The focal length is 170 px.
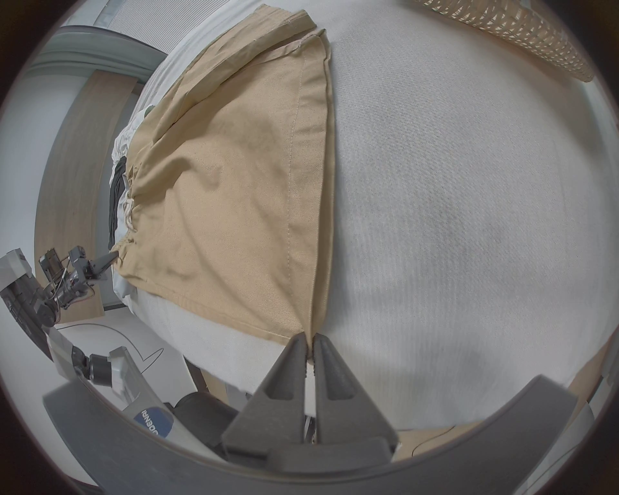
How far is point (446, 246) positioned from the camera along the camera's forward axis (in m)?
0.067

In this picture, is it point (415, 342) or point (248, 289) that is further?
point (248, 289)

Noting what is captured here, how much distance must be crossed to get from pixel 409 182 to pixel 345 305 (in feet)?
0.245

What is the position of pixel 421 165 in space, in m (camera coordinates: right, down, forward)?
(0.056, -0.041, 0.068)

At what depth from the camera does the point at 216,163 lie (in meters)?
0.128

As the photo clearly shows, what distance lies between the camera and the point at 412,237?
7.5cm

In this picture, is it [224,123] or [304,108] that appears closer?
[304,108]

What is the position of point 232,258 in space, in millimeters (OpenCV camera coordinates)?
(-60, 8, 125)

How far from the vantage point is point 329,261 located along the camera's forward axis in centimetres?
8.9

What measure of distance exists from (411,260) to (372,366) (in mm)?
69

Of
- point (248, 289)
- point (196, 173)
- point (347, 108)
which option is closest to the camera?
point (347, 108)

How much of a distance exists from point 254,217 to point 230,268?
4.7cm

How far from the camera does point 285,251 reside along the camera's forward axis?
0.332 feet

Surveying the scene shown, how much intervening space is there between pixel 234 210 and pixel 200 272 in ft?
0.253

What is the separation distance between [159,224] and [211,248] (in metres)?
0.131

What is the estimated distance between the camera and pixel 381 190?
3.13 inches

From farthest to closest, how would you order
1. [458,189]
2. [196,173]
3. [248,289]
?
[196,173]
[248,289]
[458,189]

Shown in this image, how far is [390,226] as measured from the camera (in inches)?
3.10

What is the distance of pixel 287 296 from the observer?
0.105 m

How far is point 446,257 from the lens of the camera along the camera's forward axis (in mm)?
68

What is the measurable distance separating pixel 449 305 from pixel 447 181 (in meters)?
0.062

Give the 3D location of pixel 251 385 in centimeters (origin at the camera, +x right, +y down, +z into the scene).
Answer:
(-5.9, 14.2, 13.6)

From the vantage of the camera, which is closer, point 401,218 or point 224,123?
point 401,218
